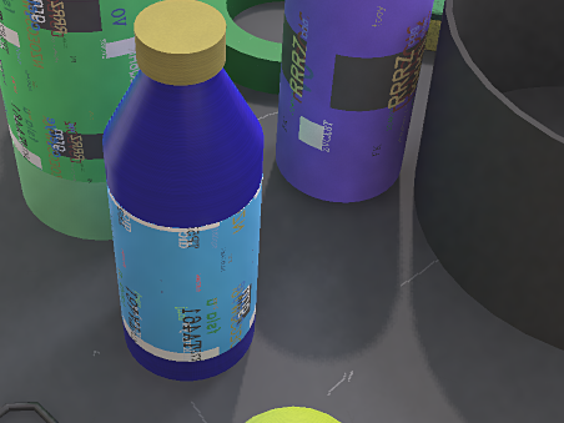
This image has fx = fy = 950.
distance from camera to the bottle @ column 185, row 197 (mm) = 328
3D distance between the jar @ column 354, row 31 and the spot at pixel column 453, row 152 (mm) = 70
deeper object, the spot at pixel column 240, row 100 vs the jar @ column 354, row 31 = jar @ column 354, row 31
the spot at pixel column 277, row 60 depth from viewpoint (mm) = 526
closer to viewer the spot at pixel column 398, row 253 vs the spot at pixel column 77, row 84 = spot at pixel column 77, row 84
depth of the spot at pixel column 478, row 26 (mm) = 493
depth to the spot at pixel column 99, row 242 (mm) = 462
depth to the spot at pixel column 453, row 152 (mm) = 419
